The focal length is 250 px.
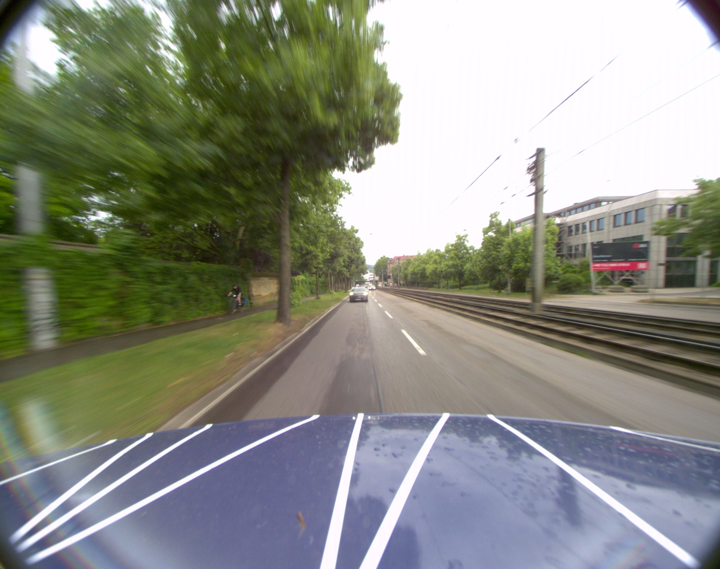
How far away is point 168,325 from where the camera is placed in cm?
977

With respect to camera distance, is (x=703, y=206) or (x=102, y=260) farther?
(x=703, y=206)

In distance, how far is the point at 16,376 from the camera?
461 centimetres

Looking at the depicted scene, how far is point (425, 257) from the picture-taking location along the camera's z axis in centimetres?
7678

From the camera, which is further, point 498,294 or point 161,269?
point 498,294

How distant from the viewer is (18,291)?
18.5 ft

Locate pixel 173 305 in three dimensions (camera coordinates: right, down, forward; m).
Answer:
(-7.47, 0.71, 10.03)

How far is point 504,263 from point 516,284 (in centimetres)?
563

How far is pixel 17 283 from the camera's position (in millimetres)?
5628

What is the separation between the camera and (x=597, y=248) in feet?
93.4

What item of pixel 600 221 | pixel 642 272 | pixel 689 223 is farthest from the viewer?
pixel 600 221

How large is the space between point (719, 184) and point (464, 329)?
20.4 m

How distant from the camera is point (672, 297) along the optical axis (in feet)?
68.2

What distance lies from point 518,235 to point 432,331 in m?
30.2

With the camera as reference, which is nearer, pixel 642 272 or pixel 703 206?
pixel 703 206

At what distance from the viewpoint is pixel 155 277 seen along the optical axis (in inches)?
367

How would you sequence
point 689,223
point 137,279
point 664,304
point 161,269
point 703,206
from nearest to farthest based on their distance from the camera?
point 137,279 → point 161,269 → point 703,206 → point 689,223 → point 664,304

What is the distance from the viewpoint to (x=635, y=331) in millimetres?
7628

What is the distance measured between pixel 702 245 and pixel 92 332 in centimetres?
2914

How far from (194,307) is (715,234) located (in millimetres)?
28493

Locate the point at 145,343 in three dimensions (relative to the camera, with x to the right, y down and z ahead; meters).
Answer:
(-6.19, 1.61, 7.23)

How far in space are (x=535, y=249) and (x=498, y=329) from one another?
5.52m

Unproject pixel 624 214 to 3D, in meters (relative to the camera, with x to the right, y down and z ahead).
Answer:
(34.02, -9.41, 32.64)
